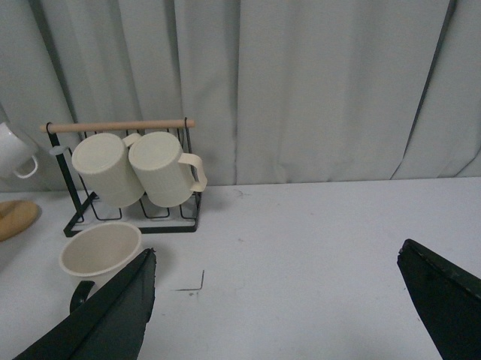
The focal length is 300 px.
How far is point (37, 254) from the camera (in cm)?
47.3
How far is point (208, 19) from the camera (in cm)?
44.8
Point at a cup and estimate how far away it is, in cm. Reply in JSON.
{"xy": [159, 161], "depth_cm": 41.3}
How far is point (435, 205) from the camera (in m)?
0.57
